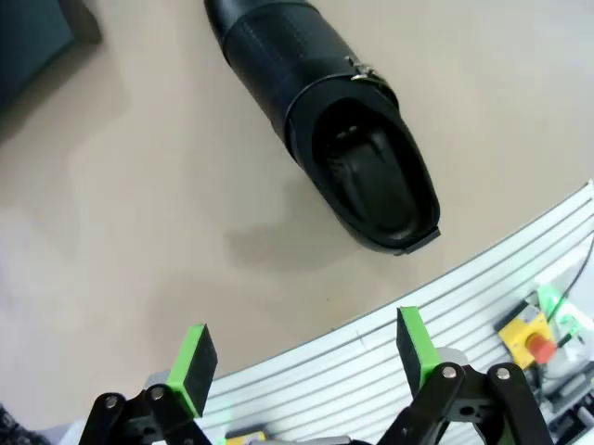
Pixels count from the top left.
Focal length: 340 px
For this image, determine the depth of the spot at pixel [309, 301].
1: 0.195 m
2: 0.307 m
2: 0.307 m
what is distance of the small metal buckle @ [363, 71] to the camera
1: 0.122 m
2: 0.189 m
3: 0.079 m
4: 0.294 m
2: 0.189 m
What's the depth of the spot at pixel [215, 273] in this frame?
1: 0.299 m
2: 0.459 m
1: 0.299 m
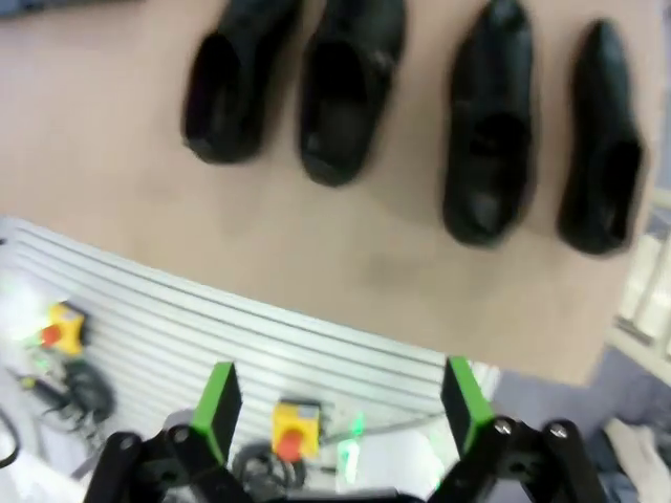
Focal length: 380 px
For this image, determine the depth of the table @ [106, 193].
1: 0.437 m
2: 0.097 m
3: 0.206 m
1: 0.437 m
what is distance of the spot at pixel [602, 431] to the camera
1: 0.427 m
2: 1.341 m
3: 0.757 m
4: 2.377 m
2: 1.341 m
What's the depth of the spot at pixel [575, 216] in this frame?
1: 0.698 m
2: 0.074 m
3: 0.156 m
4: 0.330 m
4: 0.330 m
